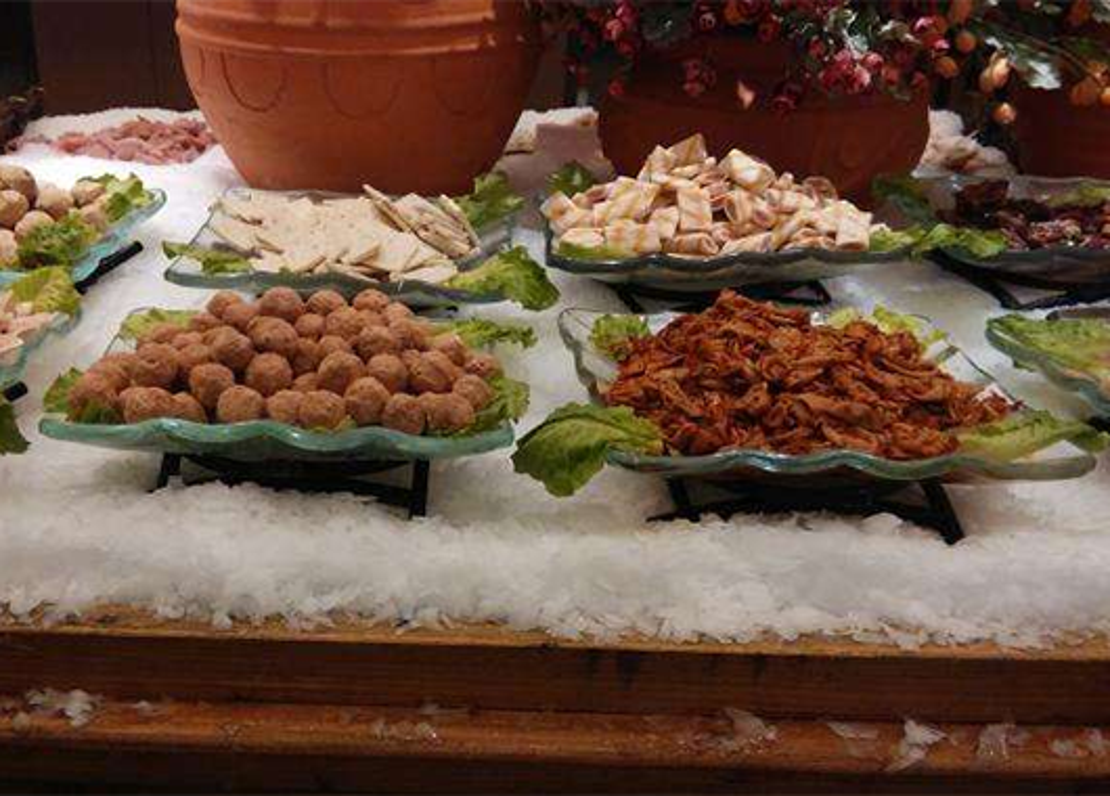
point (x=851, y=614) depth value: 1.28 m
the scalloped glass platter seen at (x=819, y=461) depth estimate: 1.32 m
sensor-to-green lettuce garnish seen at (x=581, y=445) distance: 1.34 m
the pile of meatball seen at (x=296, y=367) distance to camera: 1.42 m
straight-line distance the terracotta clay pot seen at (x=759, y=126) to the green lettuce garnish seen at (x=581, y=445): 0.74 m
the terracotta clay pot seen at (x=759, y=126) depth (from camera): 1.98 m
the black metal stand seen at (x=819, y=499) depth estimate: 1.37 m
